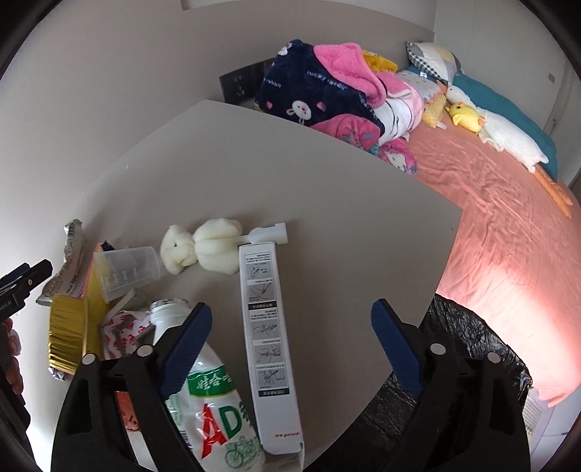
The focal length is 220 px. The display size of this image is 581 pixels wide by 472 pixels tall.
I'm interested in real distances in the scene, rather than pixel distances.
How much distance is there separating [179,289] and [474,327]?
369mm

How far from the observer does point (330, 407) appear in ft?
0.406

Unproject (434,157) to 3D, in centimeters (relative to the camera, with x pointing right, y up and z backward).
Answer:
(52.6, 32.0, -65.1)

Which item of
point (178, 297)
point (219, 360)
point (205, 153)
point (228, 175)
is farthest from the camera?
point (205, 153)

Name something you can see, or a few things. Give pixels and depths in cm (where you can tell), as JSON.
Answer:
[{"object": "long white carton", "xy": [267, 327], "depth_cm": 13.1}, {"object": "gold lid", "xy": [67, 327]}, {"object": "AD bottle", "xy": [214, 399], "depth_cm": 10.4}, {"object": "black liner", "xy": [463, 326], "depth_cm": 22.9}, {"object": "white foam brush", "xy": [207, 249], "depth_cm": 16.5}, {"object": "red-and-white wrapper", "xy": [120, 327], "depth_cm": 14.0}]

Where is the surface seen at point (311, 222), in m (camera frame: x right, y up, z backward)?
(0.018, 0.019, -0.199)

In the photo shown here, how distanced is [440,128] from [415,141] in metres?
0.287

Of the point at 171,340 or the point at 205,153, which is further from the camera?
the point at 205,153

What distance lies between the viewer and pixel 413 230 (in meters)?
0.190

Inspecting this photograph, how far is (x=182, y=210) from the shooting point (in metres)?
0.217

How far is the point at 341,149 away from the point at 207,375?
0.266m

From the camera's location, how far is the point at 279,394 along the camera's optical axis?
110mm

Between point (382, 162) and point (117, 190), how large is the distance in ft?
1.212

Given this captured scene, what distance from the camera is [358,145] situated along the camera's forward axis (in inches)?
12.75

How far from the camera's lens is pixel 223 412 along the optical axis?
9.9cm

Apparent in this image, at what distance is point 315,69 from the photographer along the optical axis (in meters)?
0.334

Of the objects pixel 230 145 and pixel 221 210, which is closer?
pixel 221 210

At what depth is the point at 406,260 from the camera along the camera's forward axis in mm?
176
